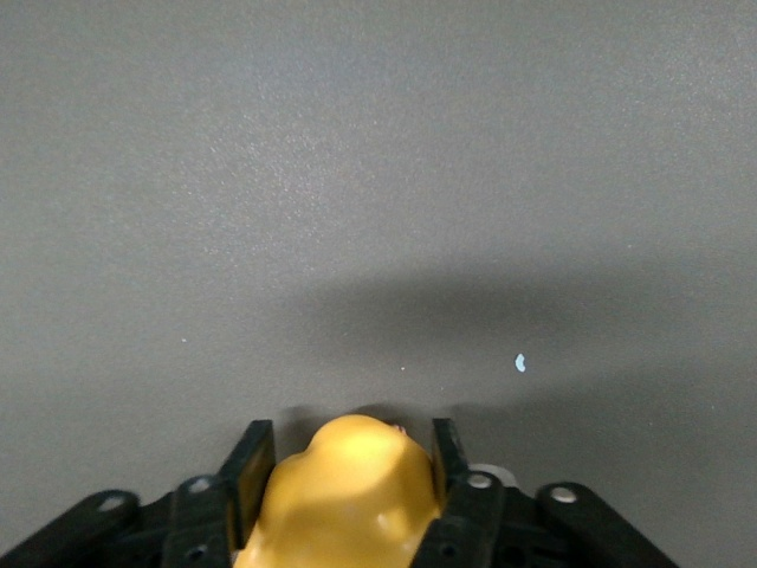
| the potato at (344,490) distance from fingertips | 0.031 meters |
